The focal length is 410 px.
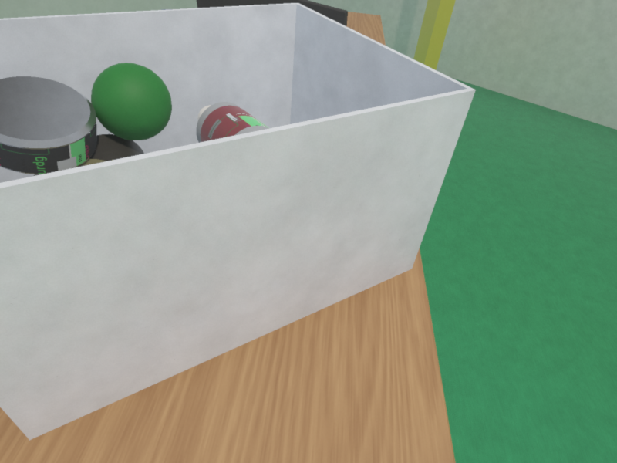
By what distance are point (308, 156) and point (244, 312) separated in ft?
0.51

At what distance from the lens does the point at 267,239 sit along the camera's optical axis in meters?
0.32

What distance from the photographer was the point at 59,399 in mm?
305

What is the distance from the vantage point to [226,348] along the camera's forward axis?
1.253 feet

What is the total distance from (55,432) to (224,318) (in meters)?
0.15

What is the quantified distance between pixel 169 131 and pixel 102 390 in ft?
1.10

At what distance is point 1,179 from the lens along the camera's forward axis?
46.6cm

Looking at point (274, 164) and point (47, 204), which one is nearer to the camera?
point (47, 204)

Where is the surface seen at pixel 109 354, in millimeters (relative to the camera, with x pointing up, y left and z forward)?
(-92, 149, 304)

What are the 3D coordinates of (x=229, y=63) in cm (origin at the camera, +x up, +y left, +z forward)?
(21.7, 10.2, 52.6)

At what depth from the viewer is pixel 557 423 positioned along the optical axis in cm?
122.4

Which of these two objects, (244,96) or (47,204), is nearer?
(47,204)

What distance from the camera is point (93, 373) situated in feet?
1.01

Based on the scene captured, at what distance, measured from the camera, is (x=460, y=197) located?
2.09 metres

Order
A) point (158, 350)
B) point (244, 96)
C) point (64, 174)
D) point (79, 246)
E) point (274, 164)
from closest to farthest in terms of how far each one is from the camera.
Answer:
point (64, 174) < point (79, 246) < point (274, 164) < point (158, 350) < point (244, 96)

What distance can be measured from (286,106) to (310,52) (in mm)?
100

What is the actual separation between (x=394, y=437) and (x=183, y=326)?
0.20m

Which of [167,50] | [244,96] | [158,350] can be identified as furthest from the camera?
[244,96]

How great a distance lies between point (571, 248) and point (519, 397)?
89.9 cm

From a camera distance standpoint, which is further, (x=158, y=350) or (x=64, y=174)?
(x=158, y=350)

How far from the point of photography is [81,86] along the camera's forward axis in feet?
1.48

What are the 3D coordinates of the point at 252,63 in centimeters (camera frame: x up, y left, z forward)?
(22.4, 7.5, 54.2)

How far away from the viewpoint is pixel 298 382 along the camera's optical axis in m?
0.37
